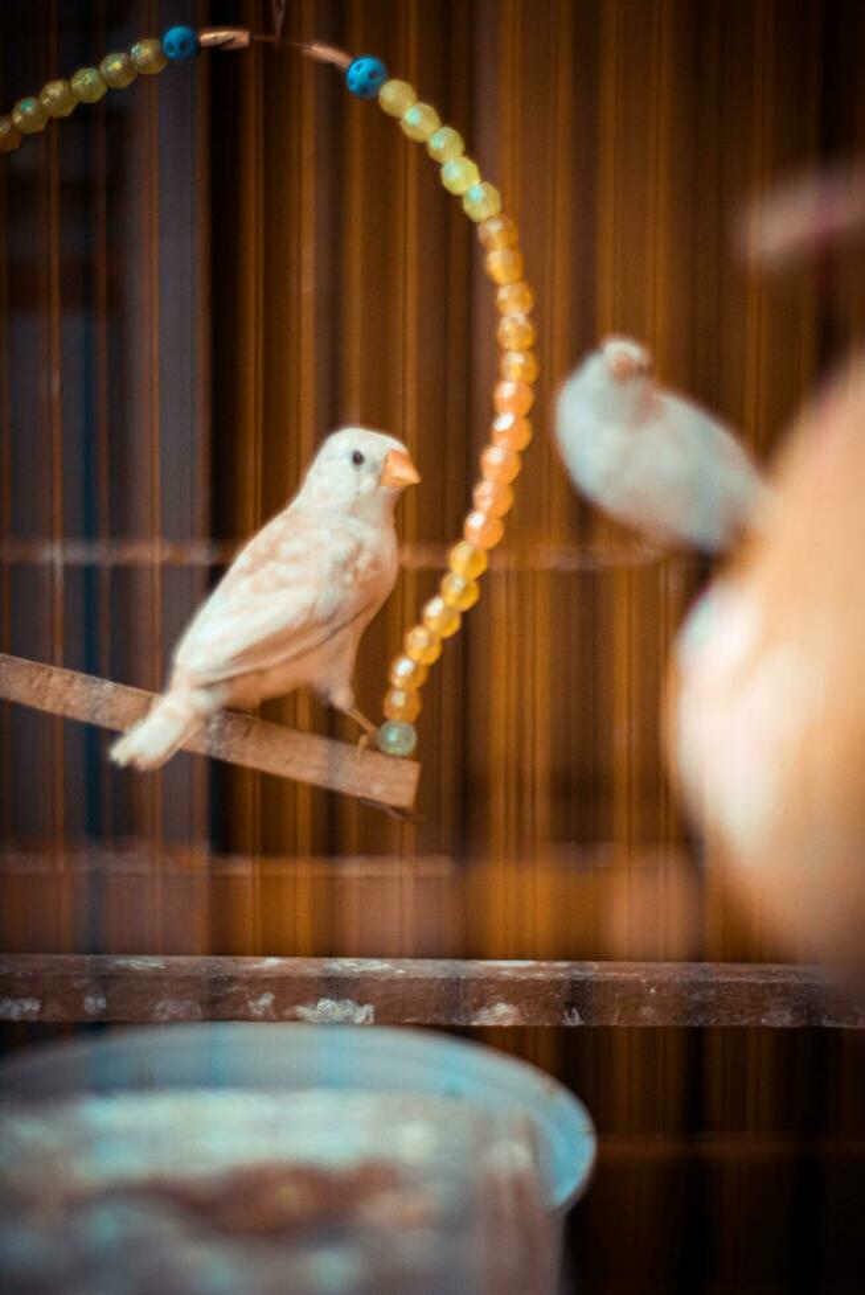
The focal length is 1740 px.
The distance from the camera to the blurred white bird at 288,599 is 16.2 inches.
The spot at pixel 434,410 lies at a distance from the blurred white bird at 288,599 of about 2.3 inches.
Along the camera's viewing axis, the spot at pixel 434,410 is 16.5 inches out.
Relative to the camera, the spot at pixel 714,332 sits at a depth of 16.5 inches.
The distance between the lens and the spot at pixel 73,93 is 16.1 inches.
